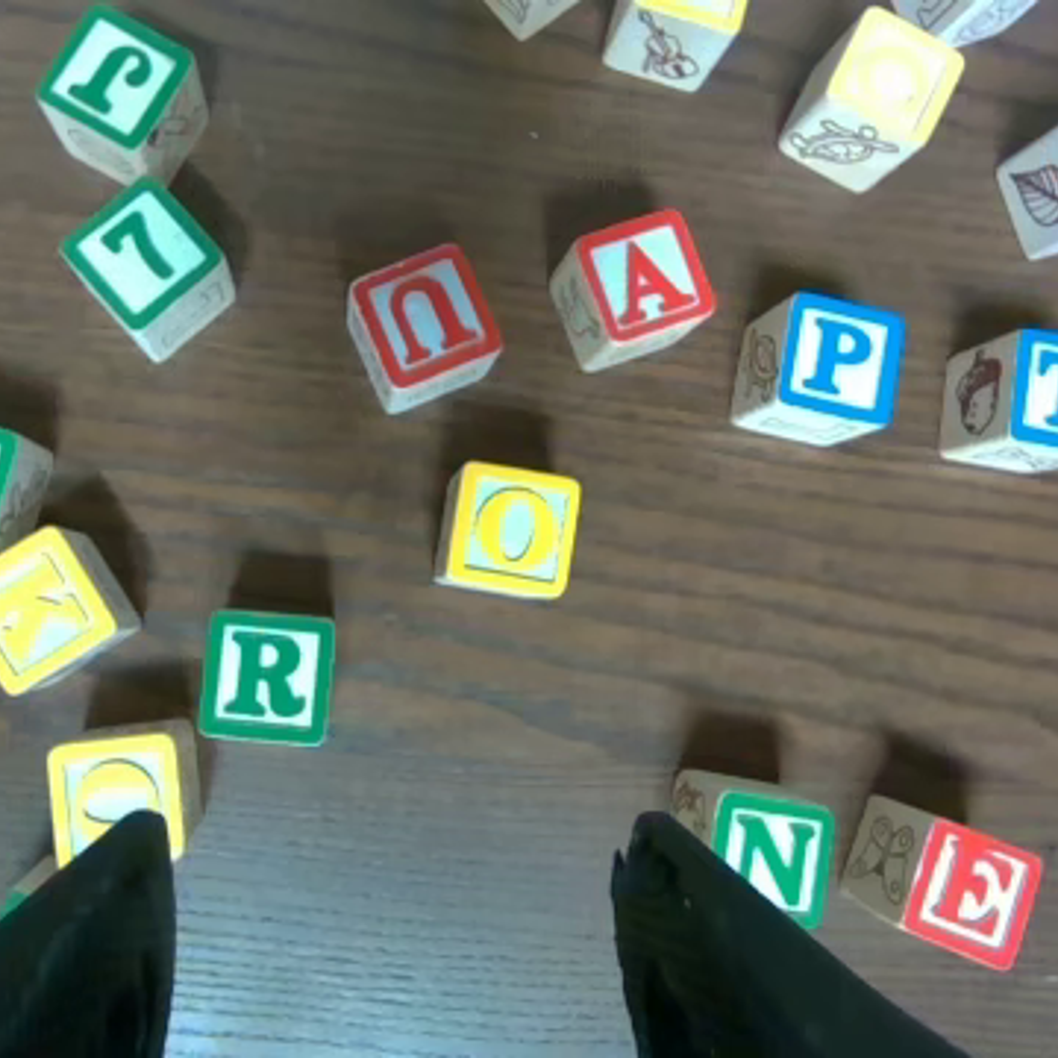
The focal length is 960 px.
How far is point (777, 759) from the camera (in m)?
0.263
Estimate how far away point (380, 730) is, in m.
0.257
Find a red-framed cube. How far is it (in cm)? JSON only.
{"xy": [424, 327], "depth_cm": 23.6}
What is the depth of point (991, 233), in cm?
27.9
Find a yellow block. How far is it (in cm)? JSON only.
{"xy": [900, 69], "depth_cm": 24.8}
